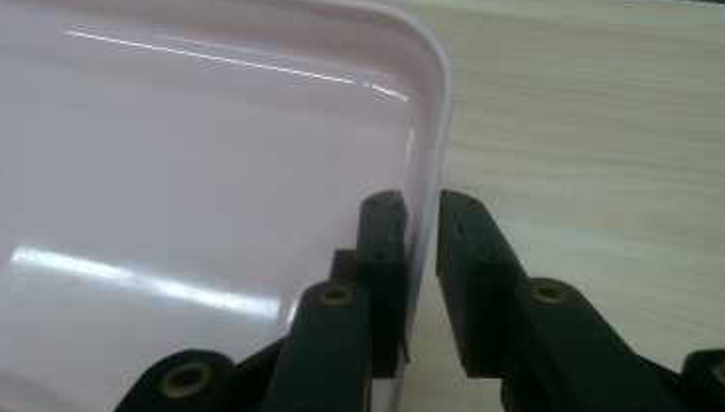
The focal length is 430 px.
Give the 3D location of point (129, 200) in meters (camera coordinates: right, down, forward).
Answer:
(-0.102, -0.003, 0.191)

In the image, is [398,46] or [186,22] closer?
[398,46]

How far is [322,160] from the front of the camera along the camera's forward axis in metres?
0.183

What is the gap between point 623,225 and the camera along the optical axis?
0.201 meters

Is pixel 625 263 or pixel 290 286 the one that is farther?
pixel 625 263

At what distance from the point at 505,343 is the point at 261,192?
13.2 centimetres

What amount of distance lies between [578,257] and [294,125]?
0.146 metres

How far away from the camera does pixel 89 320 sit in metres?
0.185

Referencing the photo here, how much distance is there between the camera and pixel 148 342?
0.180m

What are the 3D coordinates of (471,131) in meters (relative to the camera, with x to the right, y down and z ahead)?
(0.055, -0.038, 0.214)

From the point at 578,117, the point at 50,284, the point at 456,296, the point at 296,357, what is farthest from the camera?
the point at 578,117

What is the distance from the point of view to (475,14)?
224mm

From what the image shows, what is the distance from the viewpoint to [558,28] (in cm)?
21.9

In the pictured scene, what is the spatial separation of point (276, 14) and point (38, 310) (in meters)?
0.161

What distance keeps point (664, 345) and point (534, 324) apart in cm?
17.6

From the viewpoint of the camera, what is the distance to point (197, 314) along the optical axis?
18.0 centimetres

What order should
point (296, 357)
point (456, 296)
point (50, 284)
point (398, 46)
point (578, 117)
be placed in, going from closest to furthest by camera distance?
point (296, 357) → point (456, 296) → point (398, 46) → point (50, 284) → point (578, 117)

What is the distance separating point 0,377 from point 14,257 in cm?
4.9

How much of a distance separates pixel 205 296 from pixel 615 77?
223 mm

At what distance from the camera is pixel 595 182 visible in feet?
0.672

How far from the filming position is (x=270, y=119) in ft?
0.619

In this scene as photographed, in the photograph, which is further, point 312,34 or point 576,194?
point 576,194

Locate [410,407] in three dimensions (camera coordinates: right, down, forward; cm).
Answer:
(2.2, 9.1, 19.5)
